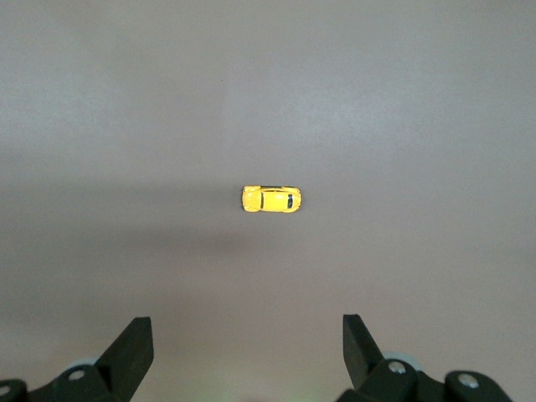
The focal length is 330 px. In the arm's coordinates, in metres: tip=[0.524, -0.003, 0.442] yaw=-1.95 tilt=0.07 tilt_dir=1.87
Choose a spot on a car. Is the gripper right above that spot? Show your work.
Car: at (271, 199)
Where the gripper would land: (273, 199)
Error right in the image ≈ -0.004 m
Error up in the image ≈ -0.001 m
Image right, in the arm's axes = (cos(yaw), sin(yaw)) = (cos(-1.95), sin(-1.95)) = (-0.370, -0.929)
Image up, in the arm's axes = (-sin(yaw), cos(yaw)) = (0.929, -0.370)
Move = error right × image right + error up × image up = -0.004 × (-0.370, -0.929) + (-0.001) × (0.929, -0.370) = (0.001, 0.004) m
New position = tip + move = (0.524, -0.003) + (0.001, 0.004) = (0.525, 0.001) m
Length of the move = √(0.001² + 0.004²) = 0.004 m
Lined up (within 0.02 m)? 0.004 < 0.02, so yes
